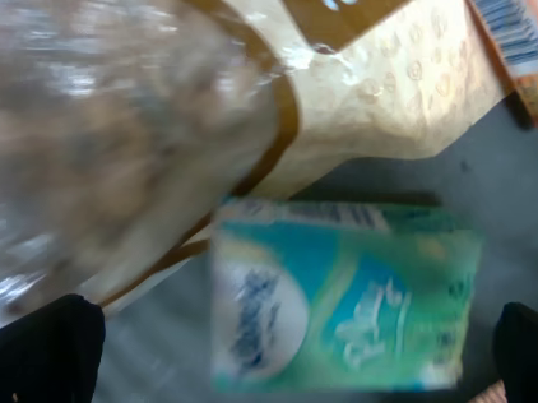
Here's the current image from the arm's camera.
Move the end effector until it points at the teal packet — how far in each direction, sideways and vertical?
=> Right 0.6 in, up 0.0 in
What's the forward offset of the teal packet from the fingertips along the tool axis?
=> 0.6 in
